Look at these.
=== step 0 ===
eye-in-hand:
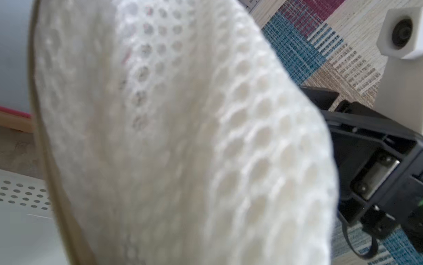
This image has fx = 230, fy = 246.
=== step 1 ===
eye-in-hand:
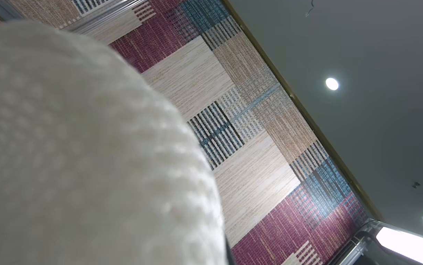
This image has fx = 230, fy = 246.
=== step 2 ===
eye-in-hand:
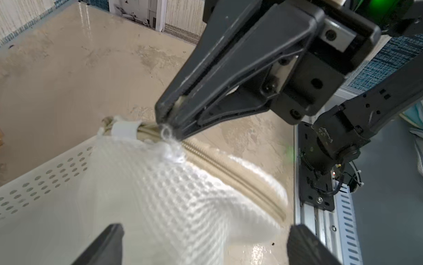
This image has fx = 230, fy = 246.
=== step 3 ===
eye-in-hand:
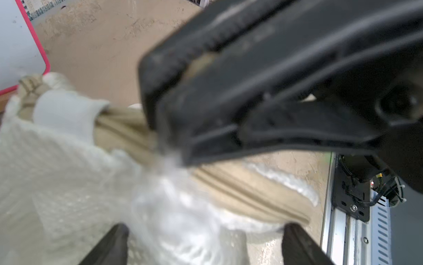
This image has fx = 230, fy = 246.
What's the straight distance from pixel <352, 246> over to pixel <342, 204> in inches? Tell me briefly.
Best guess: 2.5 in.
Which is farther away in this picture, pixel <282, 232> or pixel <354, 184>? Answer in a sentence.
Pixel <354, 184> is further.
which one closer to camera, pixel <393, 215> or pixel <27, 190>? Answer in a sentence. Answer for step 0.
Pixel <393, 215> is closer to the camera.
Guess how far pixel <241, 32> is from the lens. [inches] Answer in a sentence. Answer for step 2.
Its depth is about 4.7 in.
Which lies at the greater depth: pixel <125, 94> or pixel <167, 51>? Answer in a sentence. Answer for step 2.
Pixel <167, 51> is farther.
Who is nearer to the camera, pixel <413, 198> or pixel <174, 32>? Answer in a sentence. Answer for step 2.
Pixel <413, 198> is in front.
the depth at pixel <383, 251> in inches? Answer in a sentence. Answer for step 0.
It's about 24.1 in away.
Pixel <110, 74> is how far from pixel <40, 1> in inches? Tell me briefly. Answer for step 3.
Around 9.9 in, point to point.
